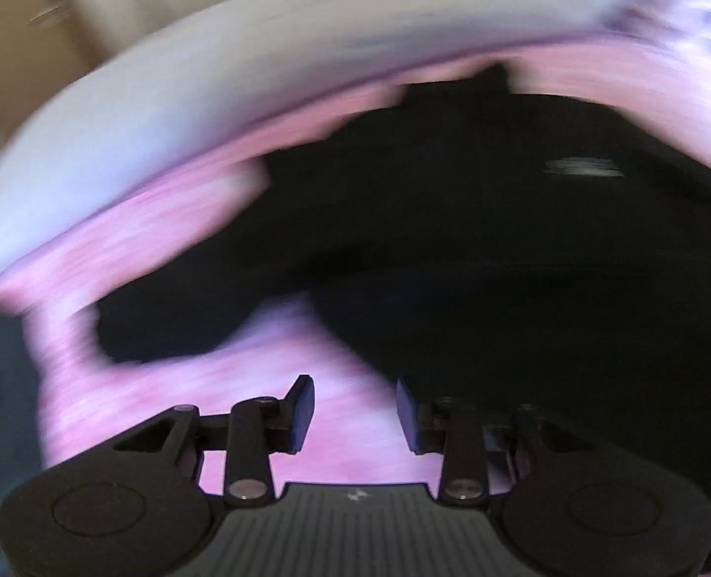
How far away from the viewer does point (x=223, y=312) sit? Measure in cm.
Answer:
That's 30.6 cm.
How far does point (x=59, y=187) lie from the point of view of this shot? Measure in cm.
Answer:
46.1 cm, roughly.
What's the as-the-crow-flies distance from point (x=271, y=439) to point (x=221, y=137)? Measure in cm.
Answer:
~53.1 cm
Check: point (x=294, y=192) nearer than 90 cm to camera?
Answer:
yep
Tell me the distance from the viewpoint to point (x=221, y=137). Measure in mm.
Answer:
514 mm or so.
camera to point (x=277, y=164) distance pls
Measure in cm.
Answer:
Somewhere near 39.9 cm.
